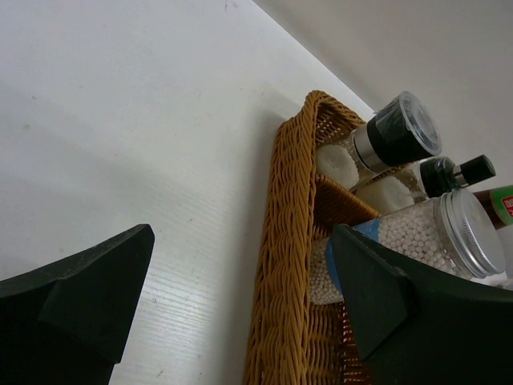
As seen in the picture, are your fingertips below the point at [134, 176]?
yes
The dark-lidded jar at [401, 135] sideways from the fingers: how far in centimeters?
13.0 right
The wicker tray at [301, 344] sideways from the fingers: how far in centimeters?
3.8 right
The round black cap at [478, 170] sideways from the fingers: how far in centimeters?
23.3 right
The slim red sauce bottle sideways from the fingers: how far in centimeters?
26.1 right
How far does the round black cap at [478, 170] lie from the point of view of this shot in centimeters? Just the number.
31.0
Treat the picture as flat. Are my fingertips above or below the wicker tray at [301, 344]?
above
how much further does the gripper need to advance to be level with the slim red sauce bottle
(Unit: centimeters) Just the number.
12.0
